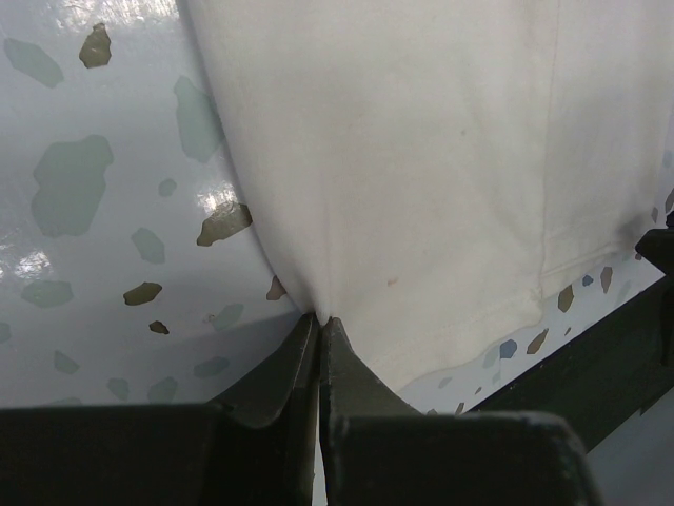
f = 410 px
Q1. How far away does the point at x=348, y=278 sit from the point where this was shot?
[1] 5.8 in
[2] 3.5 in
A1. 1

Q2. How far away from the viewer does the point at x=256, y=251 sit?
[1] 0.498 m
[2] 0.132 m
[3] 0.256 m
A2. 2

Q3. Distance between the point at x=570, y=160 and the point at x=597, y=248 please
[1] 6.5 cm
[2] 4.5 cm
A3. 1

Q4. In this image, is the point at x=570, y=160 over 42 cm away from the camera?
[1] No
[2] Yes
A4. 1

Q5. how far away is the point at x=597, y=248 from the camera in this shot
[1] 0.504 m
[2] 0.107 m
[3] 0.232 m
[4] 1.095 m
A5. 3

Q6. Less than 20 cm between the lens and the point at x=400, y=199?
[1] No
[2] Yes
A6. 2

